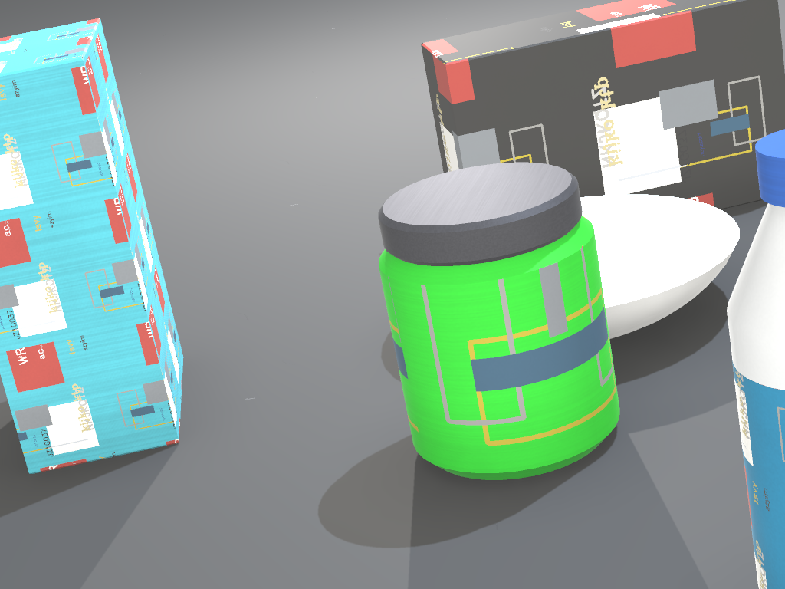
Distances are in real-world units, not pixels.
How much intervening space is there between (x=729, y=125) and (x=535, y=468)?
296 millimetres

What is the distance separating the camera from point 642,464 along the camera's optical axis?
0.56m

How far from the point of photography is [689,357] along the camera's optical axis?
63.6cm

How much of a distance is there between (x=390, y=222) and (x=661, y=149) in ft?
0.90

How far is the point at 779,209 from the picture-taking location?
39.6cm

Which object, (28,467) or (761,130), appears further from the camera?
(761,130)

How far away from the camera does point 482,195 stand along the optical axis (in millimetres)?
558

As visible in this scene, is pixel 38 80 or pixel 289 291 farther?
pixel 289 291

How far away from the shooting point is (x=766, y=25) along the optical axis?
772mm

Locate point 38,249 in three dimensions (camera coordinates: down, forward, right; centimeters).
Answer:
(-1.8, 61.4, -13.9)

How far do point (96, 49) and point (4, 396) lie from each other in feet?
0.61

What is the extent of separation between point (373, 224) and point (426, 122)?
218mm

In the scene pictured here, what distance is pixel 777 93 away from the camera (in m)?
0.78

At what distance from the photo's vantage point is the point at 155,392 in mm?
639

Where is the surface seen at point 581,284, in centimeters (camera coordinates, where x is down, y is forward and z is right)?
(-0.4, 54.8, 6.6)

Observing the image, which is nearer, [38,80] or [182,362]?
[38,80]

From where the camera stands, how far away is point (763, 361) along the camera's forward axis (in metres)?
0.40
